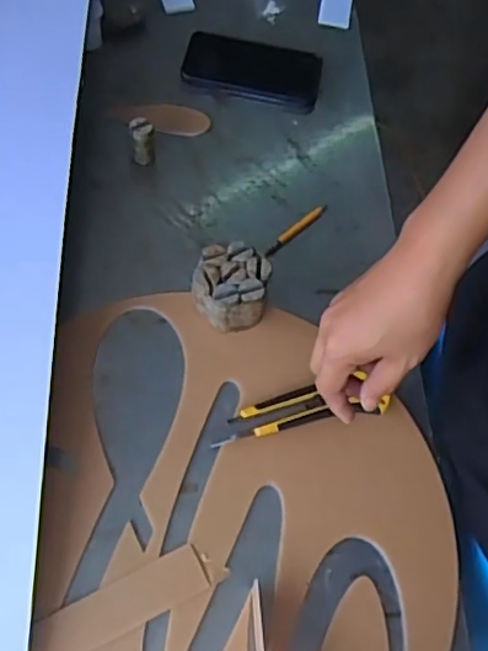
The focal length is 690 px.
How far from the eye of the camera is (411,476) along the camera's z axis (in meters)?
0.617

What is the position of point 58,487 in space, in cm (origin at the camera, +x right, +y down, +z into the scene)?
(-16.0, 13.8, 59.5)

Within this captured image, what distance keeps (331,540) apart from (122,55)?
0.582 meters

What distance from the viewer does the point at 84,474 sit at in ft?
1.975

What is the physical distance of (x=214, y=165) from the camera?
2.497 feet

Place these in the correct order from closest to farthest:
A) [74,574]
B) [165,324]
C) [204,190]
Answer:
[74,574] < [165,324] < [204,190]

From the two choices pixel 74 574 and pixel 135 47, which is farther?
pixel 135 47

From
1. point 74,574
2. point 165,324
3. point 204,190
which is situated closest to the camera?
point 74,574

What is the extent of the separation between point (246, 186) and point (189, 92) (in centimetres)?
14.3

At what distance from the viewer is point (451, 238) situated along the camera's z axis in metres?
0.464

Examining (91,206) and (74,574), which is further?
(91,206)

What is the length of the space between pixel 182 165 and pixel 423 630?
1.671 ft

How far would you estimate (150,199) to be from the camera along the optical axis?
733mm

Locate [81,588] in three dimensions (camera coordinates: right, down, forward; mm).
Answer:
(-132, 211, 562)

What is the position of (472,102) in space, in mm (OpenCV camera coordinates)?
(651, -640, 1961)

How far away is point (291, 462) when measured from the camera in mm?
615

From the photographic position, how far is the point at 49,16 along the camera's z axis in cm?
79.5

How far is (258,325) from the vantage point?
2.224ft

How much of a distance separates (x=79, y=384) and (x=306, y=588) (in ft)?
0.878

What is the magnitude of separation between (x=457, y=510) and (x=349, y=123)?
1.424ft

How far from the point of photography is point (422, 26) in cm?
189.4

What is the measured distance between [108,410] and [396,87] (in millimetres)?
1544
